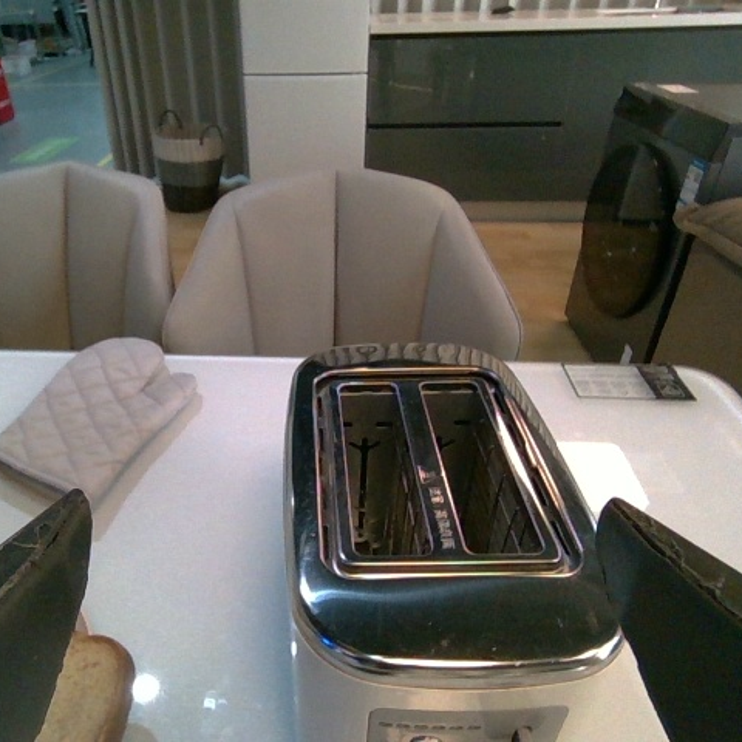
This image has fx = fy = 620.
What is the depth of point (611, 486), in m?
0.60
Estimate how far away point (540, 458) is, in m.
0.34
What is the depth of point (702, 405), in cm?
70.5
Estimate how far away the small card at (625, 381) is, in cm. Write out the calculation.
Actual size ≈ 13.4 cm
Opposite edges: (570, 381), (682, 382)
Size in the image = √((682 − 570)² + (382 − 381)²) = 112 px
Depth = focal length × actual size ÷ size in the image = 620 × 13.4 ÷ 112 = 74.2 cm
